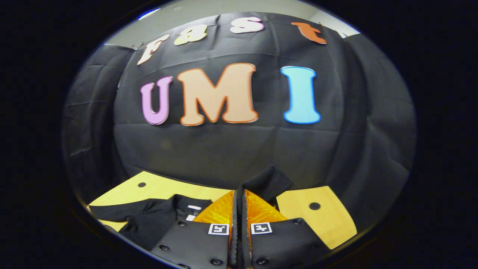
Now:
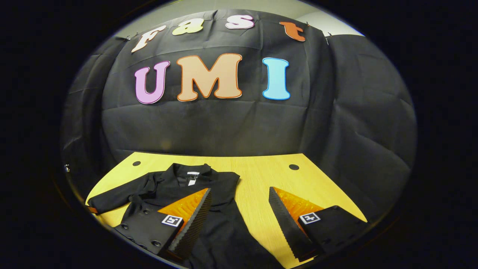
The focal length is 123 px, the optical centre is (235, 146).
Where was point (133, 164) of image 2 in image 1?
[138, 185]
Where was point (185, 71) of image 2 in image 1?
[187, 89]
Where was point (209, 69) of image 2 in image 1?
[214, 85]
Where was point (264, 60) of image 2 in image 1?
[283, 70]
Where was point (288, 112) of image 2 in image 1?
[317, 140]
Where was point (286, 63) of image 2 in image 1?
[312, 73]
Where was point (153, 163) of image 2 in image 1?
[158, 188]
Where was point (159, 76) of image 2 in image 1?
[162, 94]
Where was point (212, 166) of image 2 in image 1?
hidden
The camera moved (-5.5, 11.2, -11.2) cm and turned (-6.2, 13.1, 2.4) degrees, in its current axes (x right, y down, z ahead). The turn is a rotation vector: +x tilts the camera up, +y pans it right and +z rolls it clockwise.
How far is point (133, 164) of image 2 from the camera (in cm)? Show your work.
Match in image 1: (138, 185)
Lens distortion: too large to triangulate
Depth by eye ≈ 47.6 cm
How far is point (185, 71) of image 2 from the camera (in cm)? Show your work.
Match in image 1: (187, 89)
Lens distortion: too large to triangulate
Depth by eye ≈ 48.4 cm
